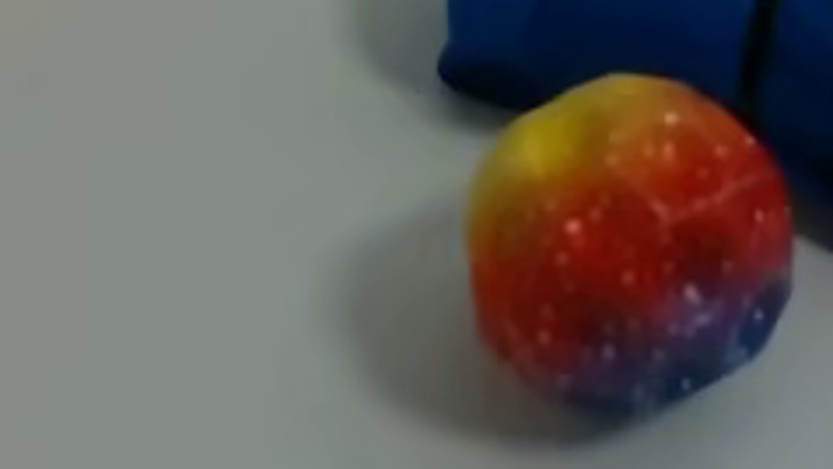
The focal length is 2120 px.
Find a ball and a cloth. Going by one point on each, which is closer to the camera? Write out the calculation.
Ball: at (628, 246), depth ≈ 39.1 cm
Cloth: at (813, 43), depth ≈ 43.9 cm
Comparison: 39.1 < 43.9
Closer to the camera: ball
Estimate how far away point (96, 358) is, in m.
0.445
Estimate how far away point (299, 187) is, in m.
0.479
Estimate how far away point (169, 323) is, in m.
0.452
